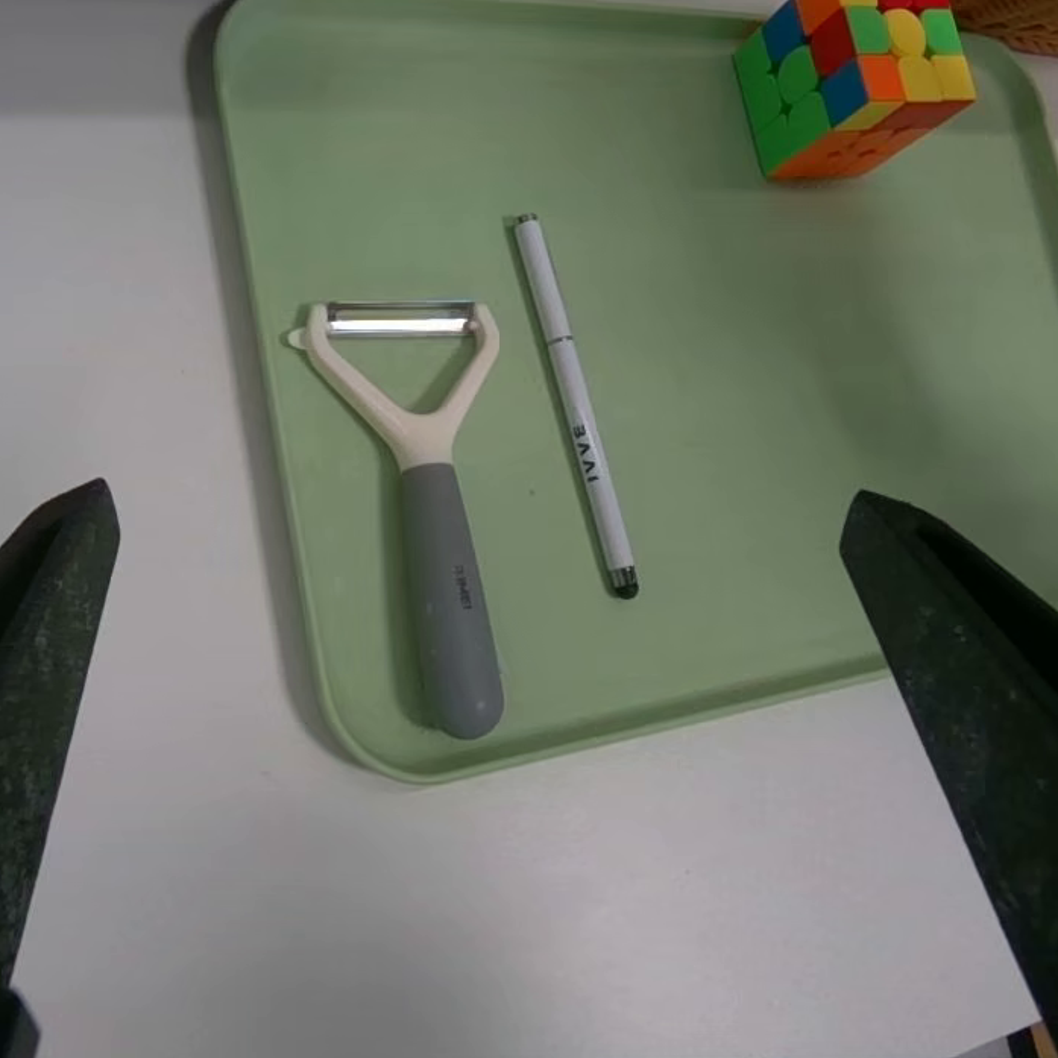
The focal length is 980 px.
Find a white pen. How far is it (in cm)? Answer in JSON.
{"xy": [574, 403], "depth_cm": 33.9}
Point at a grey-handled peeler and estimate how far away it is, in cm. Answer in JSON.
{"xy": [418, 478], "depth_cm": 30.7}
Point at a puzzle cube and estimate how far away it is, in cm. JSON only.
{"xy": [849, 76], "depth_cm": 34.9}
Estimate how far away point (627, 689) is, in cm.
33.3
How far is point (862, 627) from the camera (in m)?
0.37
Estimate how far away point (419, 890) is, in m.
0.30
